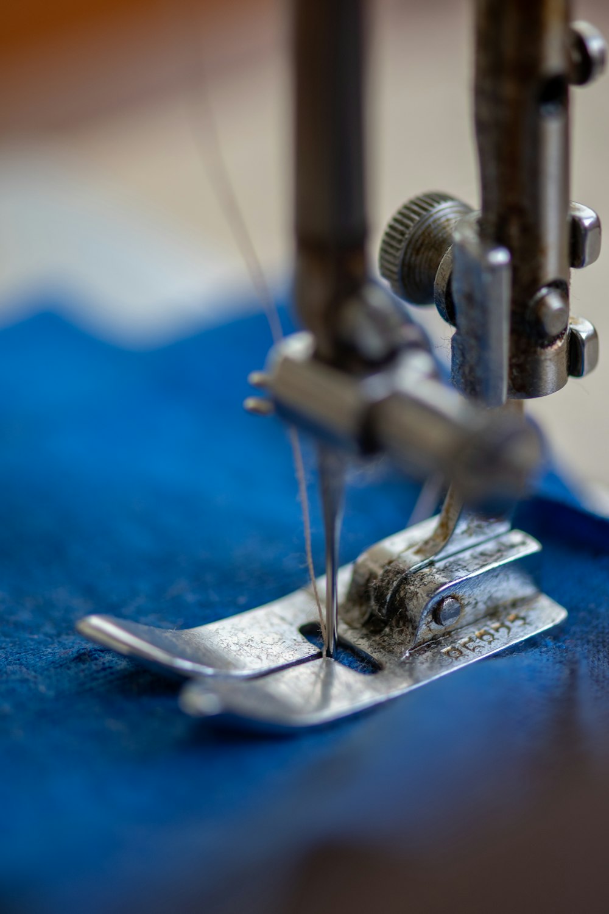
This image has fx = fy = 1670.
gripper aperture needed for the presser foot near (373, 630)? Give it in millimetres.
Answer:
11 mm
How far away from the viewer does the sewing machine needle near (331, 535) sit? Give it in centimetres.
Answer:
12.6 cm
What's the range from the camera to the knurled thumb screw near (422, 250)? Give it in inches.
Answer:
5.1 in
